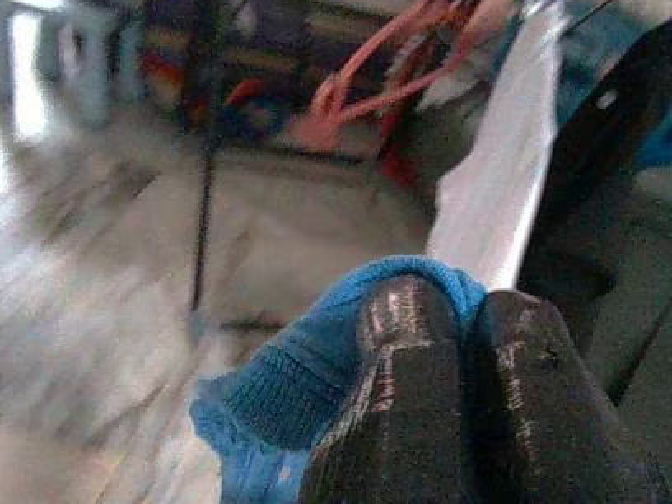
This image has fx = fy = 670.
Nearer to camera: pixel (432, 406), or pixel (40, 297)?
Pixel (432, 406).
I need to know: is pixel (5, 305) over 28 inches from the camera? Return a boolean.
True
What is the distance between the camera and pixel (521, 323)? Roughly is fine.
3 inches.
